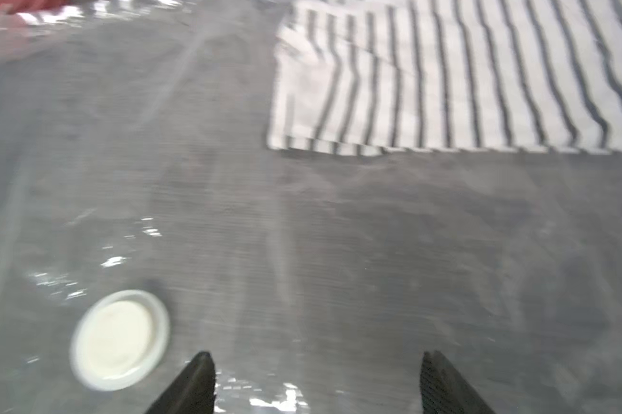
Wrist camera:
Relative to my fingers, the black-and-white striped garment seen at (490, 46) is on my right.
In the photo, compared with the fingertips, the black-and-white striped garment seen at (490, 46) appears higher.
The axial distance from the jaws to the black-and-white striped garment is 0.198 meters.
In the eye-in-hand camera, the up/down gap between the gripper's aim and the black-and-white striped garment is 0.066 meters up.
